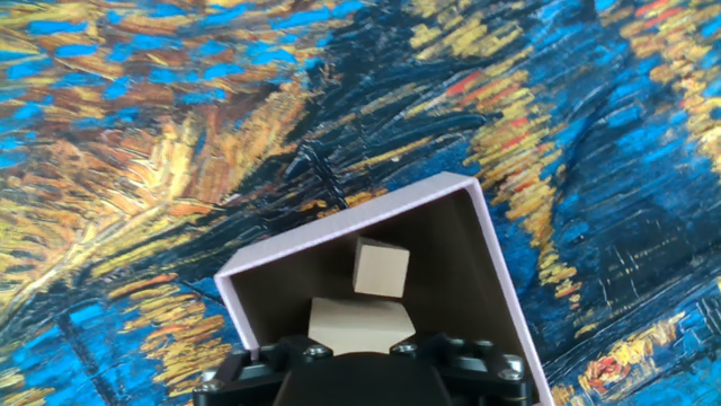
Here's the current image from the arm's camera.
How far is point (543, 137) to point (181, 65) in meters? Digits only.
Answer: 0.235
depth from camera for point (541, 353)
(Unit: meters) Digits only.
Answer: 0.360
What's the distance between point (446, 267) and point (214, 96) in meters? Digits only.
Answer: 0.187
what is distance of point (483, 23) to the camera
(Unit: meters) Digits only.
Answer: 0.329
Q: distance between point (214, 112) and point (483, 23) in meters? Digits only.
Answer: 0.181
If I'm looking through this camera, how far away is point (181, 65) in meters? Digits only.
Answer: 0.314
